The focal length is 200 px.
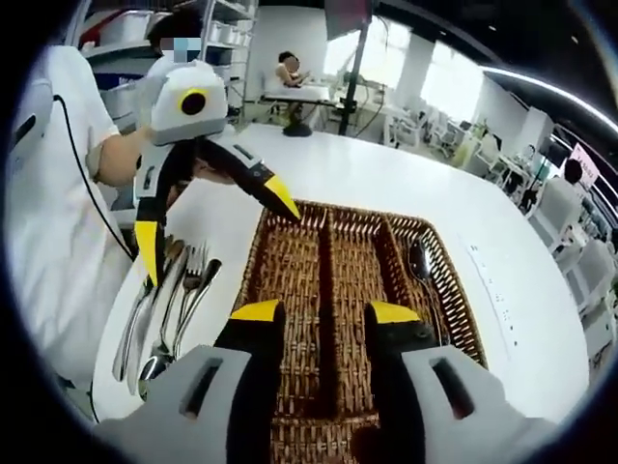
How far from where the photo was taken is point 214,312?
183 mm

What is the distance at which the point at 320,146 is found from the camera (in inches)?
22.53

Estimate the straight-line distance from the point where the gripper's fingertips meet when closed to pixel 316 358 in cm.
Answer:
9.0

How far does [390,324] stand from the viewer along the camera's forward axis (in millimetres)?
79

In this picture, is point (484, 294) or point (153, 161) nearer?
point (153, 161)

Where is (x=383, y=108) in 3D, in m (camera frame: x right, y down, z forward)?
(0.757, -1.280, 2.084)

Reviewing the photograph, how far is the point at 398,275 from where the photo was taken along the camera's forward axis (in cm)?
22.0

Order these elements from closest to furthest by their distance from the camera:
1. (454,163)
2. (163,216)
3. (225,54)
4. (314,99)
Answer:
(163,216) < (314,99) < (225,54) < (454,163)

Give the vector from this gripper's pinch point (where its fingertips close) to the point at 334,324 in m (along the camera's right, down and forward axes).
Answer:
(0.002, 0.037, 0.032)

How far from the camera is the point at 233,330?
7.6cm

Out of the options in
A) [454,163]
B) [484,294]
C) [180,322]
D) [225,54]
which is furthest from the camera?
[454,163]

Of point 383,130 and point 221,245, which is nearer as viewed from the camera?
point 221,245

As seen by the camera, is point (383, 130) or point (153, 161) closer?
point (153, 161)

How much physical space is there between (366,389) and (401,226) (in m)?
0.231

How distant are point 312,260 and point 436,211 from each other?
33.1cm

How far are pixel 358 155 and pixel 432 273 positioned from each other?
417 millimetres

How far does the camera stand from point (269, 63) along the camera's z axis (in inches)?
107.76

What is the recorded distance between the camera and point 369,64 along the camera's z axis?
9.130 ft

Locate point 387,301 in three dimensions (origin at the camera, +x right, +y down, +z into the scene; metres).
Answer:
(0.082, 0.101, 0.223)

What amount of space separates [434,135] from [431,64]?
1504 millimetres

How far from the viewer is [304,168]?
1.488 ft

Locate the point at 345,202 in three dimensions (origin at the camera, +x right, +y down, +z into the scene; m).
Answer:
(0.047, -0.028, 0.377)

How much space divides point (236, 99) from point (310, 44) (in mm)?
1653

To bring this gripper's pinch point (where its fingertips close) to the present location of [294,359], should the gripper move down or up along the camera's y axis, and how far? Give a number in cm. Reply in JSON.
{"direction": "down", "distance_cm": 8.1}

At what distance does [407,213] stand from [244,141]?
0.459m

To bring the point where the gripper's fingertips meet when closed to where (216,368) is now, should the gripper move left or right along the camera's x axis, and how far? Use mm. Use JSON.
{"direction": "left", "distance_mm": 48}

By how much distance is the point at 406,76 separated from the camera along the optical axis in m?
2.858
